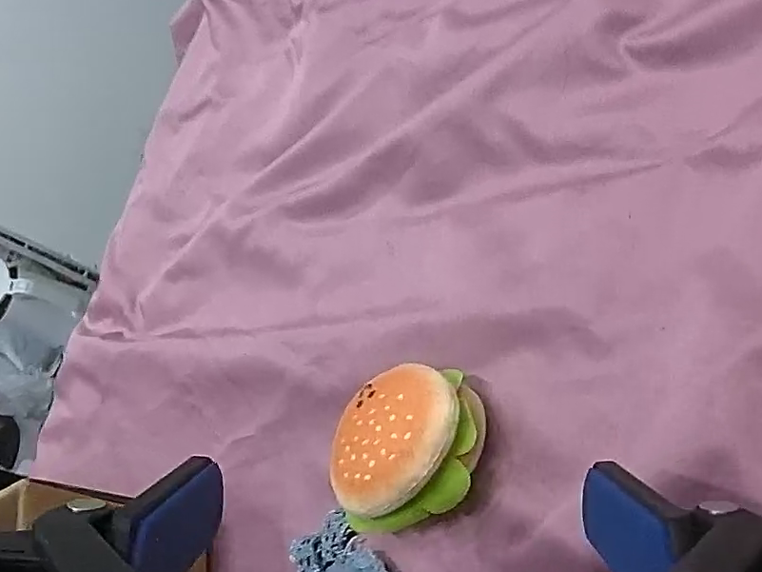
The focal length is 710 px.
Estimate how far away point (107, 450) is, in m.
0.407
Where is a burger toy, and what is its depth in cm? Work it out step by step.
Pixel: (408, 442)
Endpoints: (394, 531), (421, 363)
Size in pixels = √((421 - 394)² + (531 - 363)²) = 170 px
Physical size ≈ 5.5 cm
Distance = focal length · physical size / size in pixels = 710 · 5.5 / 170 = 23.0 cm
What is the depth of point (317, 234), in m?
0.329
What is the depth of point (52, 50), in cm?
122.3
